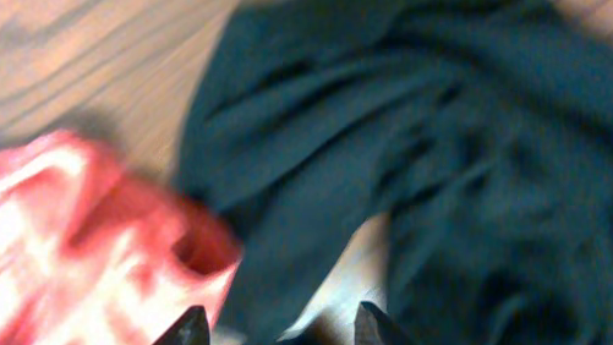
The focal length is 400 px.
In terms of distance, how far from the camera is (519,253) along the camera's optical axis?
22.2 centimetres

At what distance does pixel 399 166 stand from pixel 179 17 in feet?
0.538

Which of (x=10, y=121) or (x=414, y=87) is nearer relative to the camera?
(x=414, y=87)

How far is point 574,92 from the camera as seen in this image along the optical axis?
0.713 feet

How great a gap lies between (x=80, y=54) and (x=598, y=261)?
1.101 feet

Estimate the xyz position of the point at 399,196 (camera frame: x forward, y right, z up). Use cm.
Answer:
(22.8, 5.2, -1.4)

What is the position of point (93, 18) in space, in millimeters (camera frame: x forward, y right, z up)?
(258, -142, 103)

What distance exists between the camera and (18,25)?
0.267 metres

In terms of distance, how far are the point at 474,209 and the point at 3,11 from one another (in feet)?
1.107

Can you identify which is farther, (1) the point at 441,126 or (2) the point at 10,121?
(2) the point at 10,121

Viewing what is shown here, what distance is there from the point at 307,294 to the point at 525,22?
189 mm

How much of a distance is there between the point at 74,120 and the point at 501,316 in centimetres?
29.5

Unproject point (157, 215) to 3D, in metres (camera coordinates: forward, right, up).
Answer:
(0.228, -0.088, -0.026)

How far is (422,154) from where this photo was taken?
0.223m

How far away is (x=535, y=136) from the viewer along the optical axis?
220 millimetres

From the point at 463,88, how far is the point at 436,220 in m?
0.073

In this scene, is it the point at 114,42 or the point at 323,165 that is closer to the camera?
the point at 323,165

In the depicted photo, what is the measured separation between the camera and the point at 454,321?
0.226m

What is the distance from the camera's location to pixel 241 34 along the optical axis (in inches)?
9.33

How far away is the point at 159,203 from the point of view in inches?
9.25

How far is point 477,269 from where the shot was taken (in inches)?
8.84
